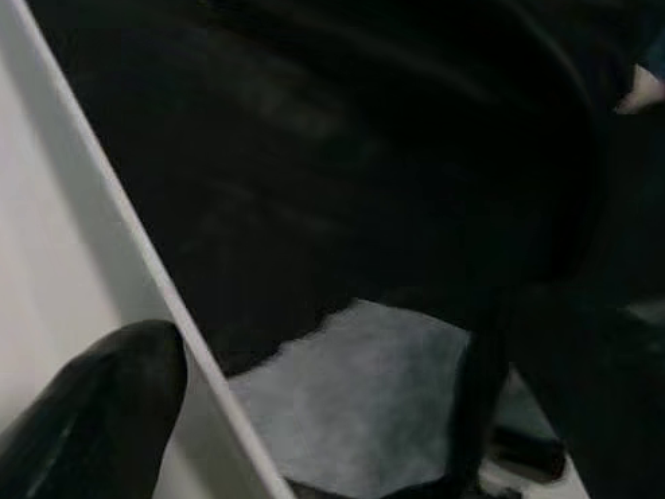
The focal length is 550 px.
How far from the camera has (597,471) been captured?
0.076 m

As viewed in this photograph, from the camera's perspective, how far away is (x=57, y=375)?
0.073m

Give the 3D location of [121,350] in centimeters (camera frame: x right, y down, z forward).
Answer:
(-3.2, 1.5, 8.0)

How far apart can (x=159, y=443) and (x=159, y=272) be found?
4.1cm

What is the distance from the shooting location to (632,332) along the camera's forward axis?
2.90 inches

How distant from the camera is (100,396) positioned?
0.067 meters

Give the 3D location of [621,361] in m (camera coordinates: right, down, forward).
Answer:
(0.037, 0.014, 0.071)

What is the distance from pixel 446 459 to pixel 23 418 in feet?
0.196

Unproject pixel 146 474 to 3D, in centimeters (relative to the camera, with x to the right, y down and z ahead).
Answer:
(-2.7, 3.2, 7.5)

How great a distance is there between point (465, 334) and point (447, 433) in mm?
20

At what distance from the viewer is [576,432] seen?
0.081 meters

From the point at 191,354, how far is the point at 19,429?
0.039 m

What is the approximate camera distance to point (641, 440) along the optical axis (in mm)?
68

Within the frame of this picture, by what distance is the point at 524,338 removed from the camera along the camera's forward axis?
0.325ft

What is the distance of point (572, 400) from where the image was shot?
82 millimetres

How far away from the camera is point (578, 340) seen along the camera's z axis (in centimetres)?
8.2
